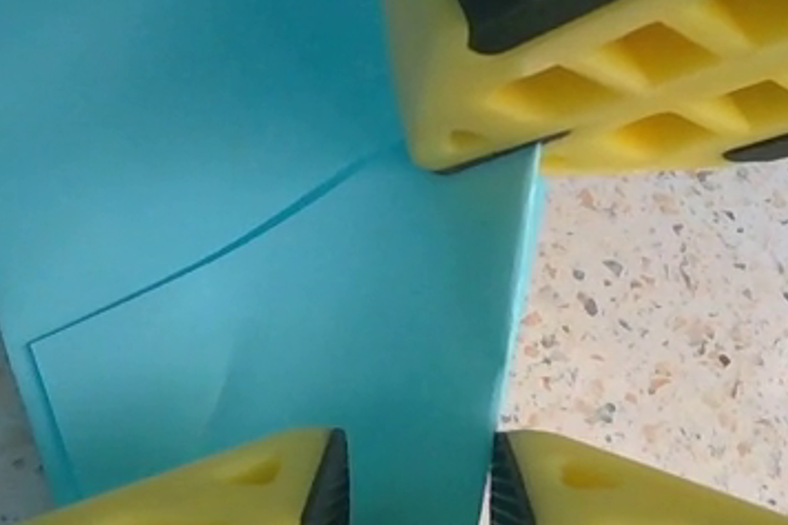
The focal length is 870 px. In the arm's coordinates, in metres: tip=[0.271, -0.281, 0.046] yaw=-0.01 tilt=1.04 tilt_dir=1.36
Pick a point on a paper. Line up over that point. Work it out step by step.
Paper: pixel (222, 262)
Going straight down, the gripper lands at: (380, 495)
Error right in the picture ≈ -0.020 m
Error up in the picture ≈ 0.035 m
Picture right, in the arm's axes = (cos(yaw), sin(yaw)) = (cos(-0.01), sin(-0.01)) = (1.000, -0.010)
Picture up, in the arm's axes = (-sin(yaw), cos(yaw)) = (0.010, 1.000)
Move = error right × picture right + error up × picture up = -0.020 × (1.000, -0.010) + 0.035 × (0.010, 1.000) = (-0.020, 0.035) m
Target = tip + move = (0.271, -0.281) + (-0.020, 0.035) = (0.251, -0.246) m
Distance to move = √((-0.020)² + 0.035²) = 0.040 m
Lined up to begin with (within 0.02 m)? 0.040 ≥ 0.02, so no
